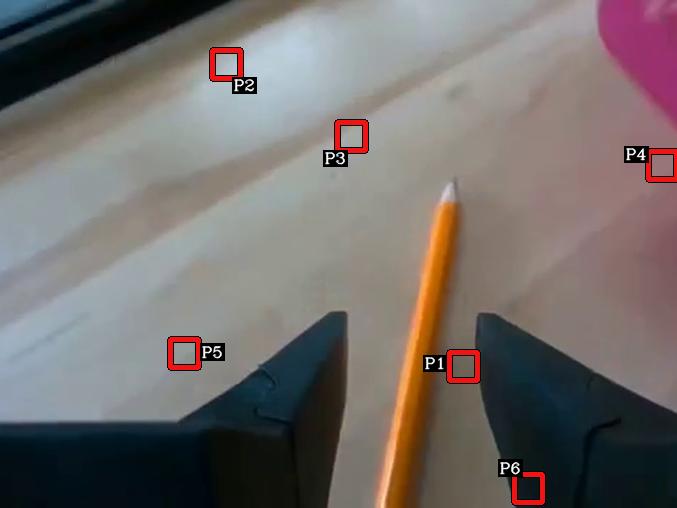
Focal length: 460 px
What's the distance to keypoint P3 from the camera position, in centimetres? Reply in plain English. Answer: Seen from the camera, keypoint P3 lies at a depth of 17.4 cm.
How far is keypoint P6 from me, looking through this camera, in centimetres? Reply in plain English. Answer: From the viewpoint of this photo, keypoint P6 is 7.6 cm away.
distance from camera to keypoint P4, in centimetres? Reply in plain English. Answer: The depth of keypoint P4 is 15.6 cm.
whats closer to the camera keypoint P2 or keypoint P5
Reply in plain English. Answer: Looking at keypoint P2 and keypoint P5, what sits nearer the lens is keypoint P5.
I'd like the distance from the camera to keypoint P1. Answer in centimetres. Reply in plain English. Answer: From the viewpoint of this photo, keypoint P1 is 13.1 cm away.
